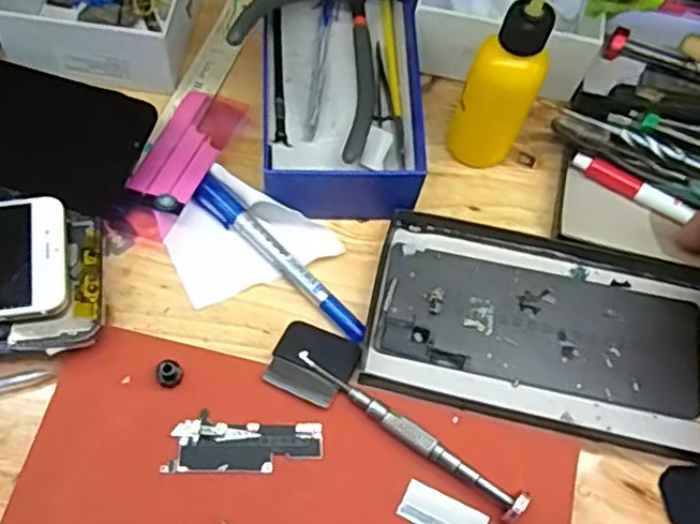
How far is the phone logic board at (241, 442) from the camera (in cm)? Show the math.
Edge pixels: (171, 440), (323, 445)
Real size across the line of sight ≈ 7.1 cm
Size in the image = sqrt((323 - 171)^2 + (445 - 440)^2) = 152 px
Focal length ≈ 700 px
Distance = focal length * real size / size in the image = 700 * 7.1 / 152 = 32.7 cm
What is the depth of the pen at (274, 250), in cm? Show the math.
Edge pixels: (199, 184), (364, 330)
Real size across the line of sight ≈ 11.5 cm
Size in the image = sqrt((364 - 199)^2 + (330 - 184)^2) = 220 px
Distance = focal length * real size / size in the image = 700 * 11.5 / 220 = 36.6 cm
